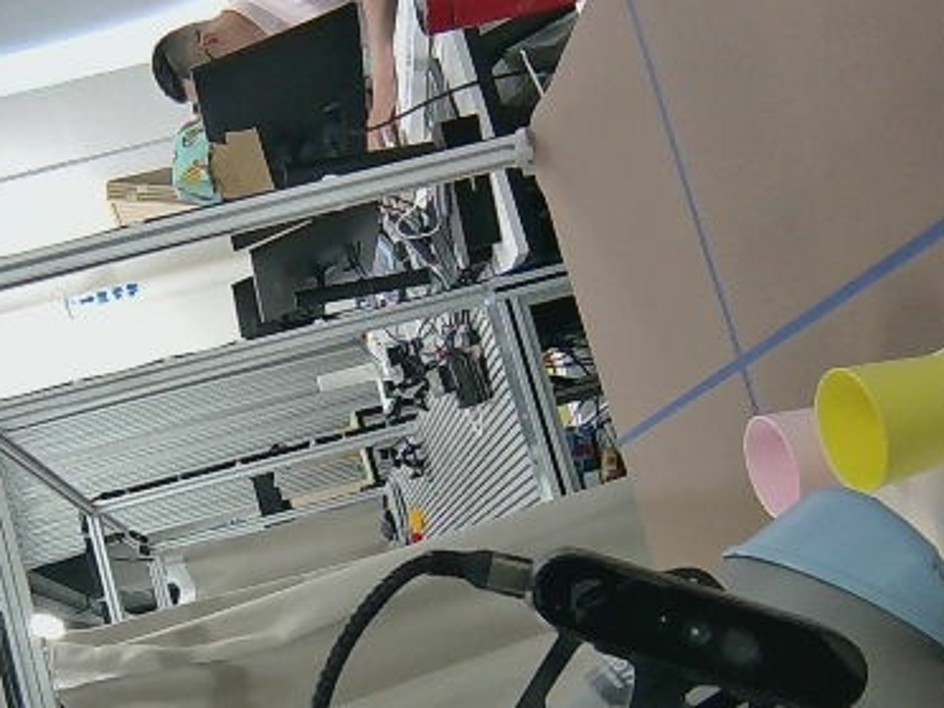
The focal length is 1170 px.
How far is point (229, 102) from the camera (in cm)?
216.7
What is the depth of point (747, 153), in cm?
90.6
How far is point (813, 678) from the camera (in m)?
0.329
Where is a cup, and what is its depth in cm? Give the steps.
Position in the image: (894, 417)
Endpoints: (888, 360), (929, 467)
Span in pixels = √((929 − 888)² + (467 − 360)²) = 115 px
Physical span ≈ 6.5 cm
Depth = focal length × physical span ÷ span in pixels = 1170 × 6.5 ÷ 115 = 66.1 cm
